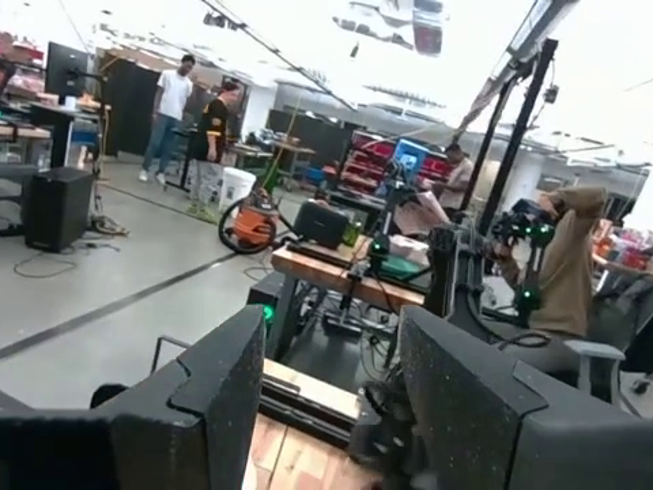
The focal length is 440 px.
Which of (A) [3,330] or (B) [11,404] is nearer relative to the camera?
(B) [11,404]

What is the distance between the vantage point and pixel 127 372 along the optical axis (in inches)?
89.61

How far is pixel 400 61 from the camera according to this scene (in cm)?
522.1

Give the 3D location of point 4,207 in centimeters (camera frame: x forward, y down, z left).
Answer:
(379.2, -34.1, 292.6)

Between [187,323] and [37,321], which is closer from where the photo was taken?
[37,321]

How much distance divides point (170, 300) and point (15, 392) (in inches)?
55.35

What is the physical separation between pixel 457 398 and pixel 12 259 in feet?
12.604

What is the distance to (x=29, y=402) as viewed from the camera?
1.863 metres

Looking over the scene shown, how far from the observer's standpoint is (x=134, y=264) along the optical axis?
366.8cm

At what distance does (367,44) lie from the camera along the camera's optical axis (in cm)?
525.8

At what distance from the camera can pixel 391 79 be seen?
5289mm

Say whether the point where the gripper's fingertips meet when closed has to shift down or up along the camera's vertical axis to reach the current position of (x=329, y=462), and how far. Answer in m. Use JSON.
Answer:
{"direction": "down", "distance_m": 0.335}

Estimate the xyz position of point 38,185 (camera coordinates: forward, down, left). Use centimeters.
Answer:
(327.1, -46.1, 224.1)

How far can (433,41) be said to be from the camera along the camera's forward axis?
505.5 cm

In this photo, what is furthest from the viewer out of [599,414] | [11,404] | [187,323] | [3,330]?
[187,323]

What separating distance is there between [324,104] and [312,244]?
373.1cm

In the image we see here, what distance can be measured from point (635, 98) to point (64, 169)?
17.883 feet

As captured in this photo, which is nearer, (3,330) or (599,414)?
(599,414)

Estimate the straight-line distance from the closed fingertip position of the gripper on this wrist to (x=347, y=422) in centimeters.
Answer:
76.7

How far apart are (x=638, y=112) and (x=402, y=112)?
92.77 inches

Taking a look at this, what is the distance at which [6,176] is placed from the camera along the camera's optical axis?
10.783ft

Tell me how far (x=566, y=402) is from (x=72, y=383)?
246.4 centimetres

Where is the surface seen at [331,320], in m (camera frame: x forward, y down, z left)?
(2.873, 0.491, -0.025)

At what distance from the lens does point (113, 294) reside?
305.2 cm

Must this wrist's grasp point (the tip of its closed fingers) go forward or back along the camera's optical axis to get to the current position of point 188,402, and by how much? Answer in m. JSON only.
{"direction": "back", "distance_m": 0.051}

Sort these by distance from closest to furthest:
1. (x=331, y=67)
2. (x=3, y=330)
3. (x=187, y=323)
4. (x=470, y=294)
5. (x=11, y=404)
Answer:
(x=470, y=294) < (x=11, y=404) < (x=3, y=330) < (x=187, y=323) < (x=331, y=67)

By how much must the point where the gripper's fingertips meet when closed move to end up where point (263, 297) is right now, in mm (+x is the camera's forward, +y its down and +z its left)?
(2247, 262, 347)
